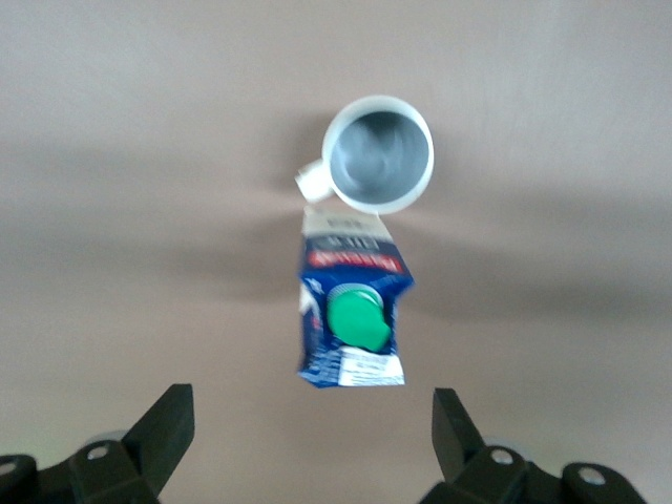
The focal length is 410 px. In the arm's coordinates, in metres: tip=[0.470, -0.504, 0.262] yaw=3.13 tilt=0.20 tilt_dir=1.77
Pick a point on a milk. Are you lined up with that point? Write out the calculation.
Milk: at (352, 318)
Spot straight below the gripper: (315, 329)
Gap right in the picture ~ 0.021 m
Gap up in the picture ~ 0.008 m
Picture right, in the arm's axes = (cos(yaw), sin(yaw)) = (cos(3.13), sin(3.13)) = (-1.000, 0.012)
Picture up, in the arm's axes = (-sin(yaw), cos(yaw)) = (-0.012, -1.000)
Move = gap right * picture right + gap up * picture up = 0.021 * (-1.000, 0.012) + 0.008 * (-0.012, -1.000) = (-0.021, -0.008) m
Target = tip + move = (0.470, -0.504) + (-0.021, -0.008) = (0.449, -0.512) m
Distance to move = sqrt((-0.021)**2 + (-0.008)**2) = 0.022 m
Lined up (within 0.02 m)? 0.022 >= 0.02, so no
